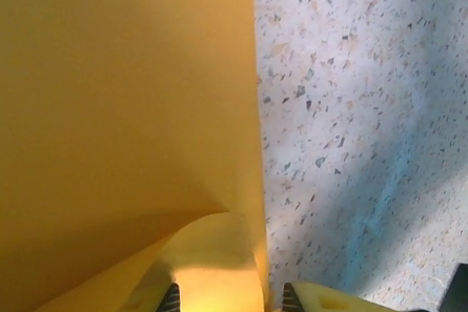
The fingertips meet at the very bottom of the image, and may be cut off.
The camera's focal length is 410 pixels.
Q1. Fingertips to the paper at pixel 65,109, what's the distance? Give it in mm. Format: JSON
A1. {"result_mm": 57}

